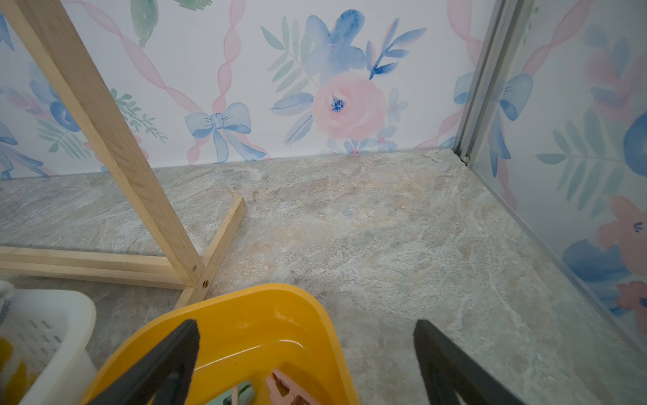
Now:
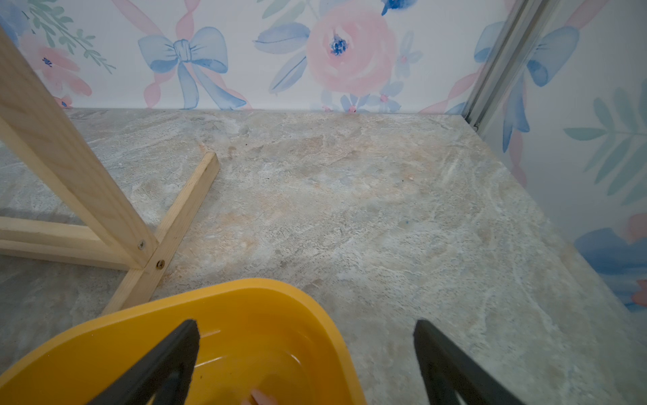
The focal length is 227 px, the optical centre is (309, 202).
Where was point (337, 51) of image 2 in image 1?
[336, 108]
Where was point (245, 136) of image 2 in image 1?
[266, 182]
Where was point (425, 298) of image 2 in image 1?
[410, 303]
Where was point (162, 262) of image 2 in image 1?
[206, 282]
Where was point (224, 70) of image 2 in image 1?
[248, 131]
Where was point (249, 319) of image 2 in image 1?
[270, 316]
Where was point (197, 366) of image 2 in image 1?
[234, 355]
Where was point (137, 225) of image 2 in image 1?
[192, 253]
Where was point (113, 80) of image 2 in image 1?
[165, 147]
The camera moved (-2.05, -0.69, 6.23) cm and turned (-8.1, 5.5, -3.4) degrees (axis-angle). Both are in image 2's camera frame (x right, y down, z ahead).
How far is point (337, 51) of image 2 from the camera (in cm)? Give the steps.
Same point in image 1: (336, 108)
Lens distortion: small, but non-square pixels can throw off triangulation
Depth by eye ≈ 37.9 cm
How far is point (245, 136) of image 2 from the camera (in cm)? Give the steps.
Same point in image 1: (266, 182)
Lens distortion: small
Corrected for the turn = (266, 182) rotated by (8.1, -5.5, 3.4) degrees = (244, 145)
Disparity in y = 145 - 136 = 9 px, too small to triangulate
Depth by eye ≈ 35.1 cm
